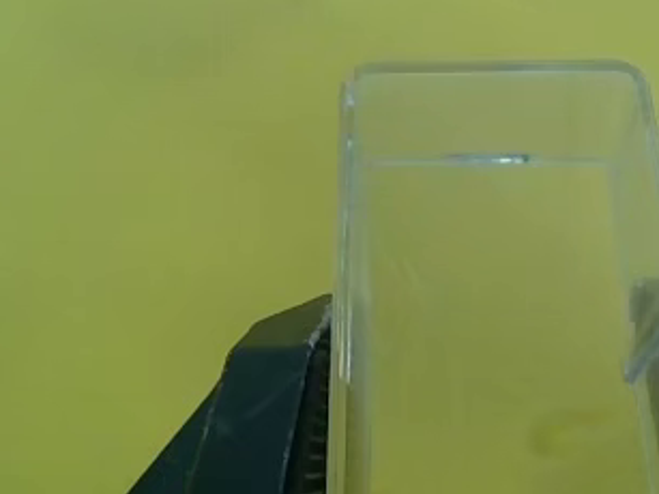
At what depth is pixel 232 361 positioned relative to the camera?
77 millimetres

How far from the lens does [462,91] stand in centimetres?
11.2

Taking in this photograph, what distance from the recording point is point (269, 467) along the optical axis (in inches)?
2.58

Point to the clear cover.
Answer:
(514, 364)

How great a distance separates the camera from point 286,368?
0.075 metres

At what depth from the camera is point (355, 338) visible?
0.277ft

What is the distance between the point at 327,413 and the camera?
0.077 meters
